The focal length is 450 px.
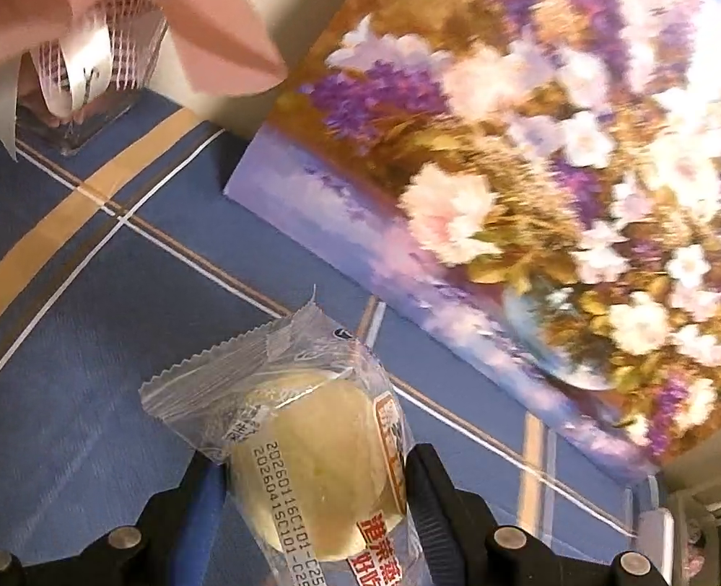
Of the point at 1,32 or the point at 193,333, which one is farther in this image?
the point at 193,333

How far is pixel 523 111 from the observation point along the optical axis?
273mm

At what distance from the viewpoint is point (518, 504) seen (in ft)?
1.13

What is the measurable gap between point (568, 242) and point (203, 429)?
1.017 ft

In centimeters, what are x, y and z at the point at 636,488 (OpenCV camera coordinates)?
(40.2, 25.9, 49.6)

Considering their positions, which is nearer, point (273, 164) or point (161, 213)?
point (161, 213)

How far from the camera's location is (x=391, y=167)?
0.31m

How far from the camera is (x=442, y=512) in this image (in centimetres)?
8.5

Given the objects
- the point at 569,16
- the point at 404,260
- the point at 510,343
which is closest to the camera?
the point at 569,16

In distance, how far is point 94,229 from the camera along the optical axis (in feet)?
0.84

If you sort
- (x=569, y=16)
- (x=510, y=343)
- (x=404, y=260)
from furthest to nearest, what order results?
(x=510, y=343)
(x=404, y=260)
(x=569, y=16)

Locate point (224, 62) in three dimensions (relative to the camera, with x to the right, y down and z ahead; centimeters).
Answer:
(-6.4, -11.7, 19.3)

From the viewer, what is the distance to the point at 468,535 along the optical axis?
7.6 centimetres

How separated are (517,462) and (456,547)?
13.40 inches

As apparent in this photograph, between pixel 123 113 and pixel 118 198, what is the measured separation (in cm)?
10.7

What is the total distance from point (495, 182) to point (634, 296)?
163 mm

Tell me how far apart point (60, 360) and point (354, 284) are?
0.763 ft

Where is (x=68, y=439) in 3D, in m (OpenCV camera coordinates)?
(-0.149, 0.073, 0.183)

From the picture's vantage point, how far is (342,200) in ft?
1.08

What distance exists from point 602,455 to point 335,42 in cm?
49.8

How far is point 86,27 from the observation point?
0.16 meters

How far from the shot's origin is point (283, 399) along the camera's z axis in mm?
100

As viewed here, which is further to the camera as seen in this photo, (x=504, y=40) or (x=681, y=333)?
(x=681, y=333)
